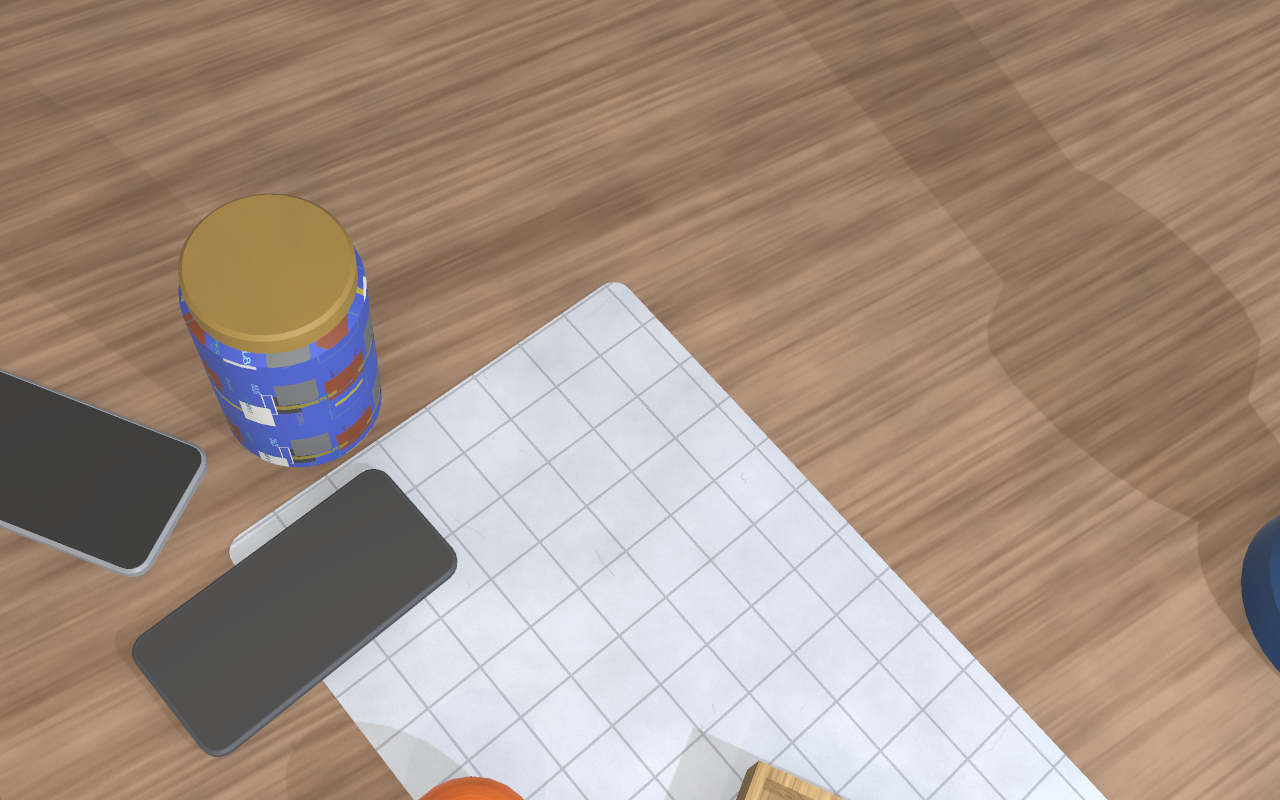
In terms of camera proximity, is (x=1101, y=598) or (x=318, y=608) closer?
(x=318, y=608)

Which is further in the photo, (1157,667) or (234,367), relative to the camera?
(1157,667)

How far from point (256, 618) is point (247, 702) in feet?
0.132

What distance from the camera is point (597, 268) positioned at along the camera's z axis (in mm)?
718

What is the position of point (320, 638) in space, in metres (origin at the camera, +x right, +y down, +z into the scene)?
(-0.154, 0.115, 0.598)

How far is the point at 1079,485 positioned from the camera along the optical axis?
0.697 metres

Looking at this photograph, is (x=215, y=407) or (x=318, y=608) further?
(x=215, y=407)

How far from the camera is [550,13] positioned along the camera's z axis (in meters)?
0.794

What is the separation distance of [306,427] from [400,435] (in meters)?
0.070

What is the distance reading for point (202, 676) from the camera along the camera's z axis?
0.584 metres

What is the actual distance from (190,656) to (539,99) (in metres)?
0.385

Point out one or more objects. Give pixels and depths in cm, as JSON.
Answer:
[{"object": "jar", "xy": [282, 327], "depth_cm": 52.2}]

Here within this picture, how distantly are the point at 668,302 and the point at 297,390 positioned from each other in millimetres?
237

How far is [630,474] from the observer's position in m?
0.664

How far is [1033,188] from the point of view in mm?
784

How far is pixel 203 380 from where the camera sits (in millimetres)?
657

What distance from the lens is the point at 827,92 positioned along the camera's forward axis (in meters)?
0.796

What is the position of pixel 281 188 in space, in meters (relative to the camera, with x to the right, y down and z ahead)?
(-0.206, -0.122, 0.713)
